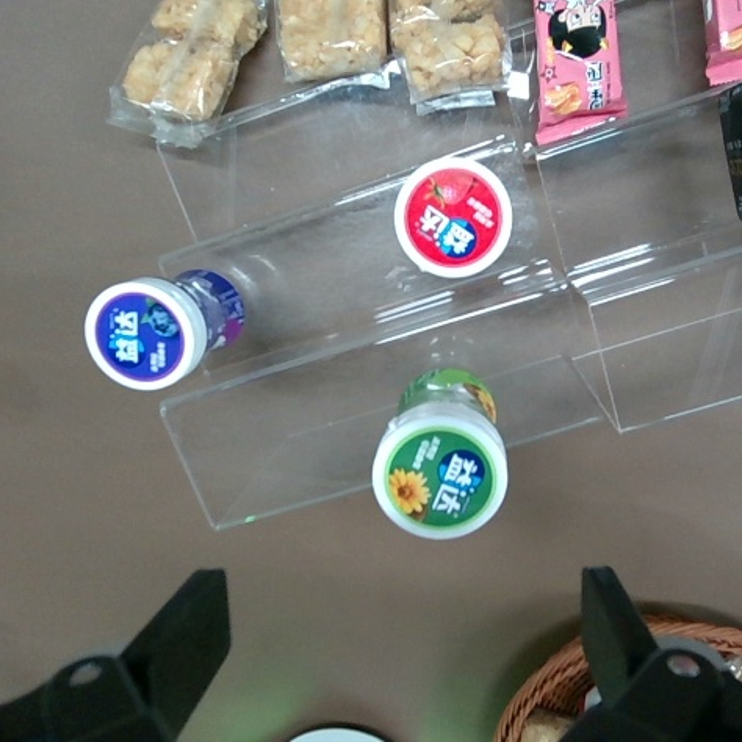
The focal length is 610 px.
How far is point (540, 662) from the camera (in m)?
0.53
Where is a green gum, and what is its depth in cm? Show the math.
Position in the image: (442, 468)
Edge pixels: (374, 453), (506, 453)
Size in the image = 506 - 374 = 132 px
Real size ≈ 5.2 cm
Depth = focal length × real size / size in the image = 610 × 5.2 / 132 = 24.0 cm
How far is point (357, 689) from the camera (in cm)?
54.5
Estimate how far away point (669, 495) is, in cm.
49.0
